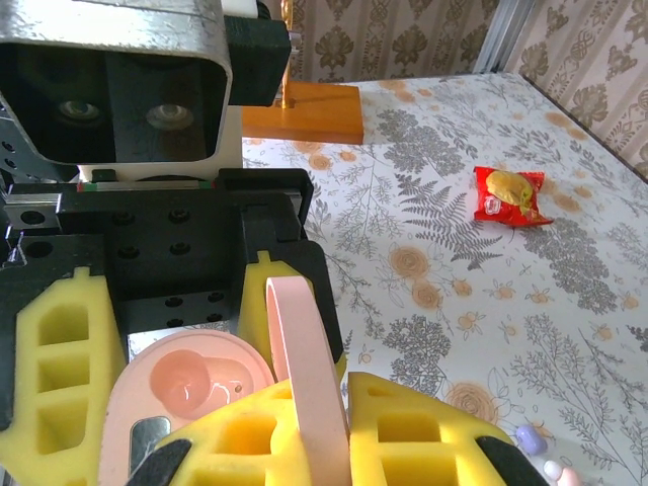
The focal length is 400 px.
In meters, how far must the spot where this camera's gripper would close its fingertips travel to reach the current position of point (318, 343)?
0.026

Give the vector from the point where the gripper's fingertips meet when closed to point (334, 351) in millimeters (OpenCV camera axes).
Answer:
(1, -3, 23)

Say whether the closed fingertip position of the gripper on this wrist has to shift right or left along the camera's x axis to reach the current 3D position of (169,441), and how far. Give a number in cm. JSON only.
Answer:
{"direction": "left", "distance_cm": 2.6}

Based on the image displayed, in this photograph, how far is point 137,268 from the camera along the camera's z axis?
0.133 metres

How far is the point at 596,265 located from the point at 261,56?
462mm

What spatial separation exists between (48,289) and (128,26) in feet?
0.224

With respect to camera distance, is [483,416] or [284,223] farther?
[483,416]

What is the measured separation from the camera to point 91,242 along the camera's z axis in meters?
0.110

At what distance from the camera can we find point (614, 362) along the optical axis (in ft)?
1.156

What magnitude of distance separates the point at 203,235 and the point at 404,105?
1.765 ft

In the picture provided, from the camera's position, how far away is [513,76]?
2.313 ft

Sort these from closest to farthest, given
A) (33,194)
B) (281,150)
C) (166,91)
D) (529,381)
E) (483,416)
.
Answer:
(166,91) < (33,194) < (483,416) < (529,381) < (281,150)

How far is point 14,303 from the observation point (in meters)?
0.095

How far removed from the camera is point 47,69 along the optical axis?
6.7cm

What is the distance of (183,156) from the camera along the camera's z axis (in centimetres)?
9.9

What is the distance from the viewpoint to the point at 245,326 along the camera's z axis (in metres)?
0.122

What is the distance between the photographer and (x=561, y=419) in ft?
1.035

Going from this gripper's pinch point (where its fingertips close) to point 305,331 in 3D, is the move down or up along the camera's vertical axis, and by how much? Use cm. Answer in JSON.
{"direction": "up", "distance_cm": 1.9}

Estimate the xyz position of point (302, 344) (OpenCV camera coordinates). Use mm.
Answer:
(-5, 19, 73)

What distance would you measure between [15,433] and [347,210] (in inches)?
14.99

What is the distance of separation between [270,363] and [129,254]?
60 mm

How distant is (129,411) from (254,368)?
3.0 centimetres

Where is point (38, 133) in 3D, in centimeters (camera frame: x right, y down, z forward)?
(-6.0, -2.3, 8.2)

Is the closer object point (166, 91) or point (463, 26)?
point (166, 91)

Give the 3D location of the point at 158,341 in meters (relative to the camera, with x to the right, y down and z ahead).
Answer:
(-0.044, 0.026, 0.102)

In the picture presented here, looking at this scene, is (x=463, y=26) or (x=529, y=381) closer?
(x=529, y=381)

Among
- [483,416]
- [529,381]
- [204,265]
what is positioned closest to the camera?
[204,265]
